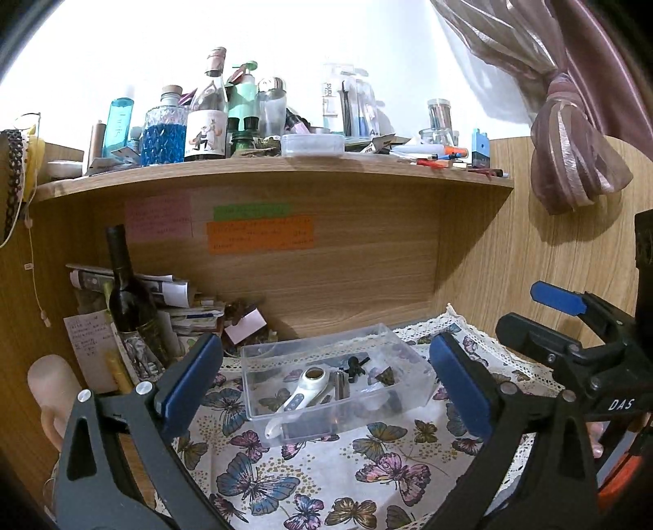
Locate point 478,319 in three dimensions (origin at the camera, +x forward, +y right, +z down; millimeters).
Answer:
(463, 329, 122)

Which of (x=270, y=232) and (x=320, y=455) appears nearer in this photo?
(x=320, y=455)

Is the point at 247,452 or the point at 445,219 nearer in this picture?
the point at 247,452

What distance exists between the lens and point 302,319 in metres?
0.53

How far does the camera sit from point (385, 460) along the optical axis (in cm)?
23.7

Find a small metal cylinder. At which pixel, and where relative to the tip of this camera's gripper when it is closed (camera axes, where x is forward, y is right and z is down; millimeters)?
[341, 385], offset (248, 24, 167)

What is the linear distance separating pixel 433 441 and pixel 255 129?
1.625 feet

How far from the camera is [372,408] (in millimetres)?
287

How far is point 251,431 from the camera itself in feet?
0.91

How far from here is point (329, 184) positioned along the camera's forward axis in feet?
1.55

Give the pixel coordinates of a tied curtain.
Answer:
(571, 162)

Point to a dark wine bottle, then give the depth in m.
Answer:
(126, 289), 0.247 m

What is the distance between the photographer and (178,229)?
0.41 meters

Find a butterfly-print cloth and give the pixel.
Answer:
(326, 480)

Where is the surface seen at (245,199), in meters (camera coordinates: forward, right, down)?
(0.433, -0.150, -0.117)

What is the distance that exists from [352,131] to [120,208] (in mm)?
471

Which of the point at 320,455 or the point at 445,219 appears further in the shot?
the point at 445,219

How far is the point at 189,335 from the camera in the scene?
0.34 meters

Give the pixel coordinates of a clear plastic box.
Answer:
[412, 381]

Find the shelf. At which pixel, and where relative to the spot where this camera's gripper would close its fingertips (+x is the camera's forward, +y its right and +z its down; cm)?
[286,168], offset (10.9, -4.1, -13.2)

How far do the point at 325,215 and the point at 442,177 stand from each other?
24.8 cm

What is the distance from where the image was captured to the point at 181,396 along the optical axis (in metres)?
0.07

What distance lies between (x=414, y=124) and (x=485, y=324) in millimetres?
486
